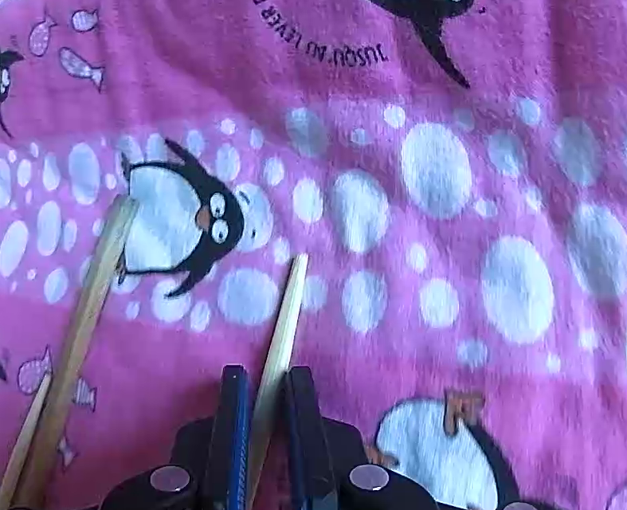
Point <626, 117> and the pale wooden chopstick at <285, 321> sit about 0.10 meters from each other.
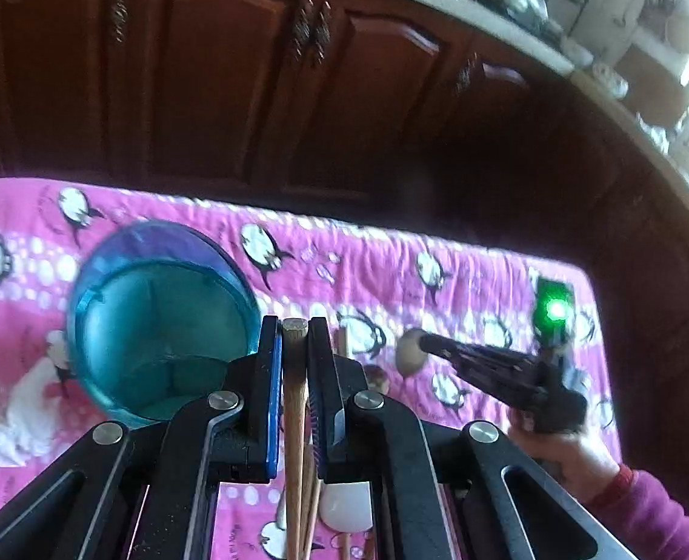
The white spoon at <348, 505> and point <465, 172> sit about 1.10 meters from each other.
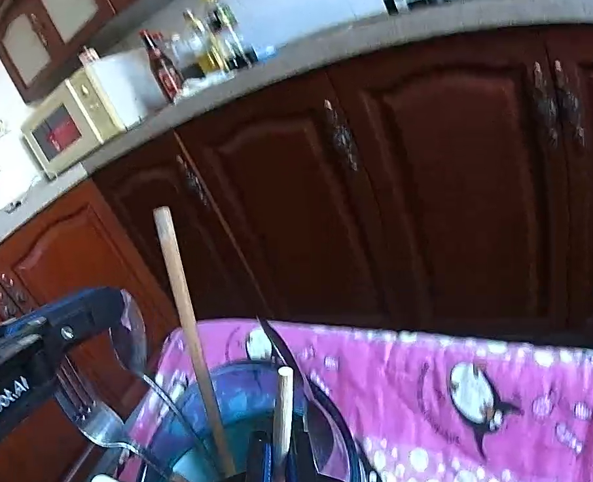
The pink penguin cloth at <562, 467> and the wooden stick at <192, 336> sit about 0.24 meters from each other.
